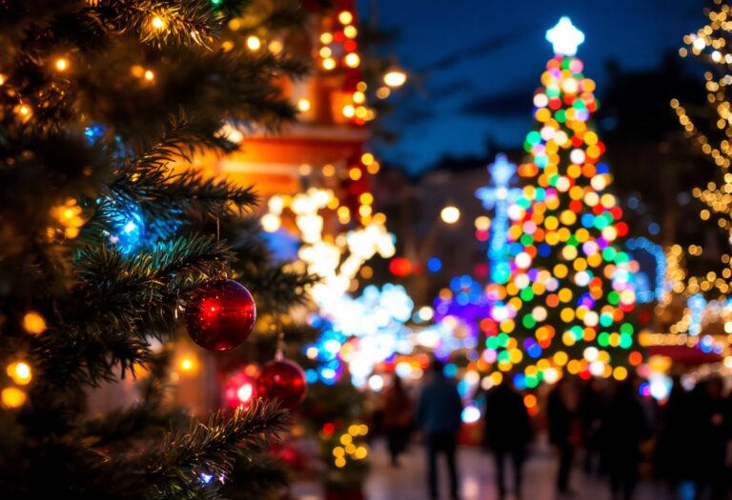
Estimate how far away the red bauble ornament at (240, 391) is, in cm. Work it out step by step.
Edges: (236, 371), (236, 407)
Real size ≈ 30.1 cm
Size in pixels = 407 - 371 = 36 px
Focal length ≈ 930 px
Depth = focal length × real size / size in pixels = 930 × 30.1 / 36 = 777.6 cm
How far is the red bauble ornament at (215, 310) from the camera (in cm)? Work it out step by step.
Edges: (220, 279), (220, 351)
Real size ≈ 23.4 cm
Size in pixels = 351 - 279 = 72 px
Depth = focal length × real size / size in pixels = 930 × 23.4 / 72 = 302.2 cm
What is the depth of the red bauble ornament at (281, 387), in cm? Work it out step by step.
Edges: (260, 370), (306, 391)
Real size ≈ 23.7 cm
Size in pixels = √((306 - 260)² + (391 - 370)²) = 51 px
Depth = focal length × real size / size in pixels = 930 × 23.7 / 51 = 432.2 cm
